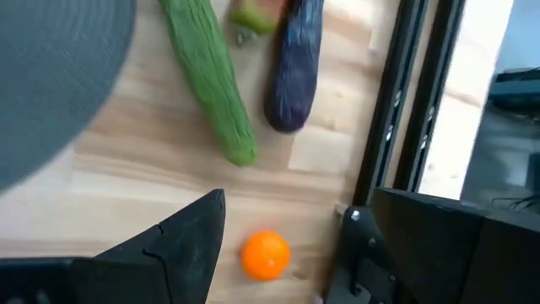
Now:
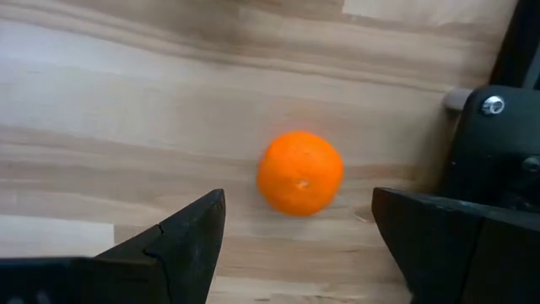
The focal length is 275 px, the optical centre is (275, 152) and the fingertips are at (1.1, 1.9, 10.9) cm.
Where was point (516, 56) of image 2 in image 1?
[363, 190]
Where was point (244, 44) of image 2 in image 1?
[236, 184]
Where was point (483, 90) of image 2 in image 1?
[351, 208]
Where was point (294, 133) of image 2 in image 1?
[263, 231]
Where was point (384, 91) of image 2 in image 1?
[307, 206]
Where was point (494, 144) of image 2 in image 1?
[357, 234]
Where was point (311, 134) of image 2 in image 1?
[272, 231]
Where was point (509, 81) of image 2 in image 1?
[360, 202]
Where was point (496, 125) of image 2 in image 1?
[357, 225]
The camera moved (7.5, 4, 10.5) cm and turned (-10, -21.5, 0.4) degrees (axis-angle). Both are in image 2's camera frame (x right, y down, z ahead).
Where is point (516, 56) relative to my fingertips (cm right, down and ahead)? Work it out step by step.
Match in image 1: (363, 190)
Lens distortion: small
With the camera's turn undone = (363, 190) rotated by (10, 21.5, -0.4) degrees = (498, 143)
Shift in y = 143 - 56 = 87 px
Pixels from centre = 143 - 152 = -9 px
Depth = (focal length * move down - pixels from centre * move ahead) / shift = (275 * 4 - (-9) * 10.5) / 87 = (1100 - (-94.5)) / 87 = 1194.5 / 87 = 13.7 cm
Right of the camera ≈ 12.1 cm
Down from the camera ≈ -4.9 cm
Offset = (right, down, depth) - fingertips = (12.1, -4.9, 13.7) - (1.1, 1.9, 10.9) = (11.0, -6.8, 2.8) cm
Would the fingertips close on that exact spot? no
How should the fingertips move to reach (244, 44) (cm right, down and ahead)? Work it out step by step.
Match in image 1: (236, 184)
Lens distortion: small
With the camera's turn undone = (236, 184) rotated by (10, 21.5, -0.4) degrees = (341, 135)
Shift in x = 341 - 244 = 97 px
Pixels from centre = 341 - 275 = 66 px
Depth = (focal length * move right - pixels from centre * move ahead) / shift = (275 * 7.5 - 66 * 10.5) / 97 = (2062.5 - 693) / 97 = 1369.5 / 97 = 14.1 cm
Right of the camera = (x - centre x) * depth / focal length = (244 - 275) * 14.1 / 275 = -1.6 cm
Down from the camera = (y - centre y) * depth / focal length = (44 - 152) * 14.1 / 275 = -5.5 cm
Offset = (right, down, depth) - fingertips = (-1.6, -5.5, 14.1) - (1.1, 1.9, 10.9) = (-2.7, -7.4, 3.2) cm
Would the fingertips close on that exact spot? no
